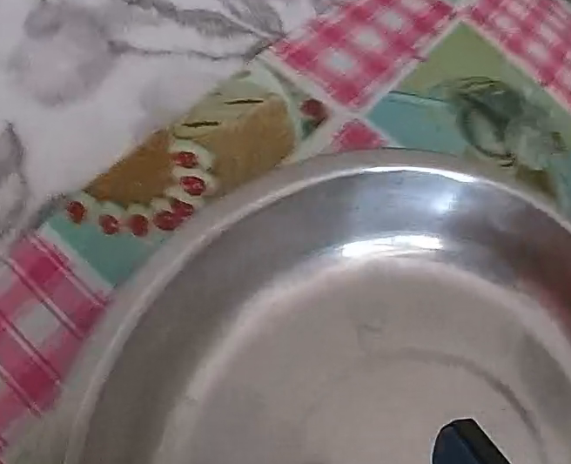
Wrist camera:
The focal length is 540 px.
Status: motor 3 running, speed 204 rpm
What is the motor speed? 204 rpm
is the round steel plate seen at (364,413) nearer to camera compared to the spot at (298,116) yes
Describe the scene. A shiny, round metal dish sits on a colorful tablecloth with pink checks and printed pictures. A white and grey patterned surface shows at the upper left, and the tip of a dark object pokes in at the bottom edge.
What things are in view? Metal dish, patterned tablecloth, dark object at the bottom edge
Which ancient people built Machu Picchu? Machu Picchu was built by the Inca in the 15th century.
is the spot at (83,137) nearer to camera compared to the spot at (112,433) no
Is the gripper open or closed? Can't tell from this view
How far from the camera would you say the spot at (305,406) is? 6.4 in
